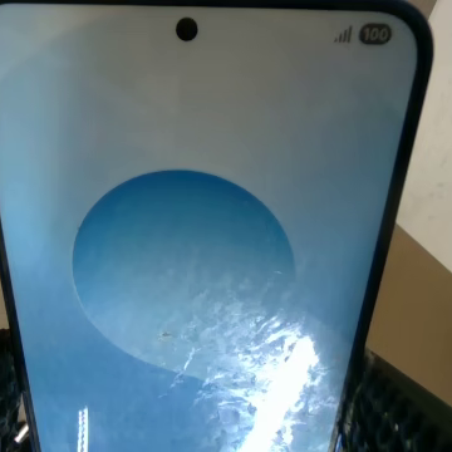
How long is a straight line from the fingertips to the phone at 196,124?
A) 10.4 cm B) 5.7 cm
B
